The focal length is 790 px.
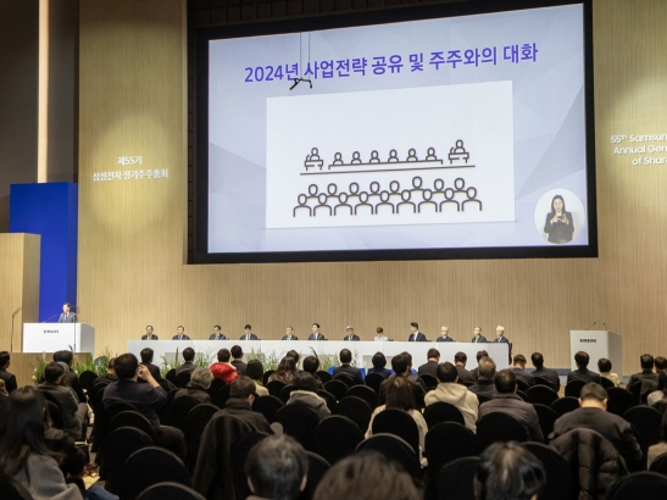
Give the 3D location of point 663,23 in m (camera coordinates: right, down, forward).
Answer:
(5.76, -3.94, 13.67)

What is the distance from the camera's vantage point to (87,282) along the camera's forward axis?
673 inches

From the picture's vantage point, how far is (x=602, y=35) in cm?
1392

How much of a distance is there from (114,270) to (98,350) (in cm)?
172

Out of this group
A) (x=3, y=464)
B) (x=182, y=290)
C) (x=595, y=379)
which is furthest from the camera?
(x=182, y=290)

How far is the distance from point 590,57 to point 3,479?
13320 millimetres

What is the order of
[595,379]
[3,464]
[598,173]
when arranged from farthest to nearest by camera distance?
[598,173]
[595,379]
[3,464]

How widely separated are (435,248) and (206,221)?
15.9ft

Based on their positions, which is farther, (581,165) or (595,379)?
(581,165)

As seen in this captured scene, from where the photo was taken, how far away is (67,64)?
1801 centimetres

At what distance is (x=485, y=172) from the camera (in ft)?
47.3

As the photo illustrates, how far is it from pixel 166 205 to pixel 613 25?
9379 mm

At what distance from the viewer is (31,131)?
1761 centimetres

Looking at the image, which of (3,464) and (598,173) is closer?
(3,464)

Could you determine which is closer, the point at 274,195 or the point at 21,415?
the point at 21,415

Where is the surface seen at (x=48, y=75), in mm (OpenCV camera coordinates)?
(-6375, -3911, 17850)

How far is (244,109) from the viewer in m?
16.1

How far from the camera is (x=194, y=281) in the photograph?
1632 centimetres

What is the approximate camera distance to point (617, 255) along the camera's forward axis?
13.7m

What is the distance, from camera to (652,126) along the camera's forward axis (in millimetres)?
13614

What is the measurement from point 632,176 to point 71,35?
12.5 metres

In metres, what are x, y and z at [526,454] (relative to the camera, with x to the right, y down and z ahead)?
(0.52, 0.56, 2.14)

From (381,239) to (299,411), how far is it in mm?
10199
